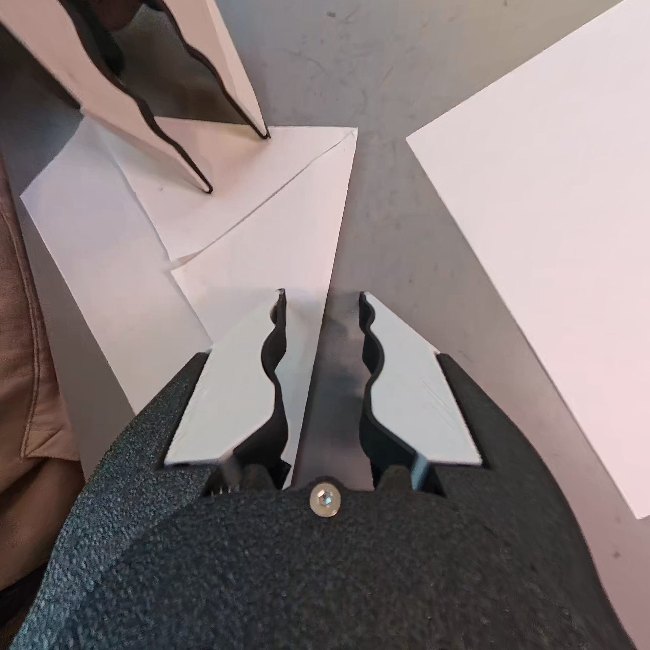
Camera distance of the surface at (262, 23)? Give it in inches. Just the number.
6.8
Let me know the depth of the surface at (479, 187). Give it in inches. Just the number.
5.7
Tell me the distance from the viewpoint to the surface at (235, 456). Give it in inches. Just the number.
2.5
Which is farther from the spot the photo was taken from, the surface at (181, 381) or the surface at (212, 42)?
surface at (212, 42)
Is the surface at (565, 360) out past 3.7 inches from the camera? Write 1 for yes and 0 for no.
1
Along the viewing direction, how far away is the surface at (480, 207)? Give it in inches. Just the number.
5.7
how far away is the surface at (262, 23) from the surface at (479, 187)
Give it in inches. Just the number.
6.8
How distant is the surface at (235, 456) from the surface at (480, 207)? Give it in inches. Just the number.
6.3
